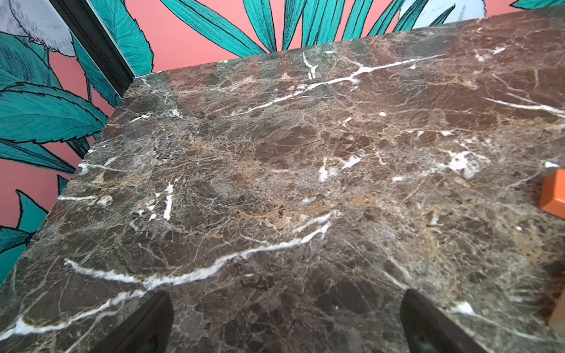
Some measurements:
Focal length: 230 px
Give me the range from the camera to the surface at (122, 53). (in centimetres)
Close to 39.2 centimetres.

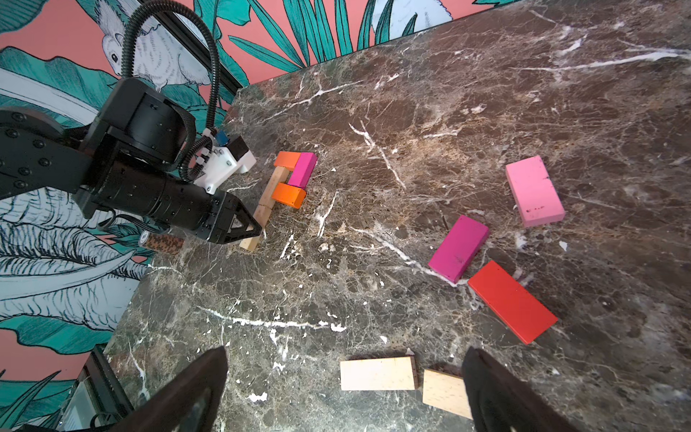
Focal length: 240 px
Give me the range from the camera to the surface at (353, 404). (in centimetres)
Close to 24.7 centimetres.

